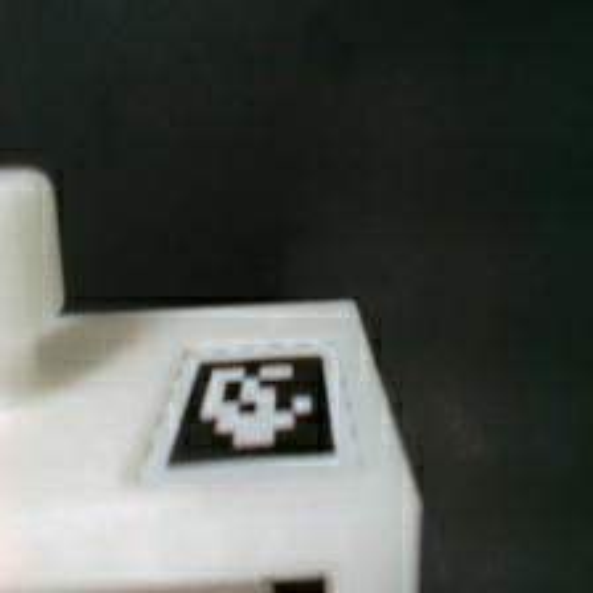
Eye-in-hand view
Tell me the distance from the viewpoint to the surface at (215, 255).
126 millimetres

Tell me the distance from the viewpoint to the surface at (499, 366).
137 millimetres

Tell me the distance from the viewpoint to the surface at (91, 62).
115 millimetres

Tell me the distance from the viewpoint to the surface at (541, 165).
125 millimetres

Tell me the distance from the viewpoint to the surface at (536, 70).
120 millimetres

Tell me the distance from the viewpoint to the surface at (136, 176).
121 millimetres

